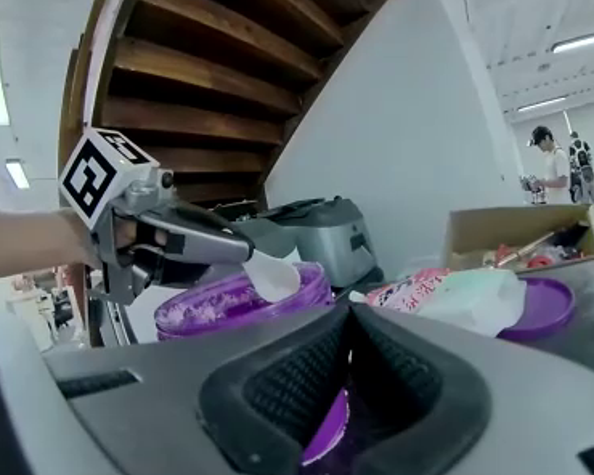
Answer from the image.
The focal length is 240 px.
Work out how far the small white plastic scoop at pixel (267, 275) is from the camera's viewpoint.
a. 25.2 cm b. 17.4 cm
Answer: a.
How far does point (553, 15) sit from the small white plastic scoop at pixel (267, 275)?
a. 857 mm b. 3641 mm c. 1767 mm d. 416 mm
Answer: b.
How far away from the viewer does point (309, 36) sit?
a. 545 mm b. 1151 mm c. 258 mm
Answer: b.
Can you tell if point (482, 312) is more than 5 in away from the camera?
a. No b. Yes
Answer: b.
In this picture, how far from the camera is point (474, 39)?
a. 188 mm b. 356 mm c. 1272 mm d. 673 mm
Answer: c.
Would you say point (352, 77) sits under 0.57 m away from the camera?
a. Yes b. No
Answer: b.
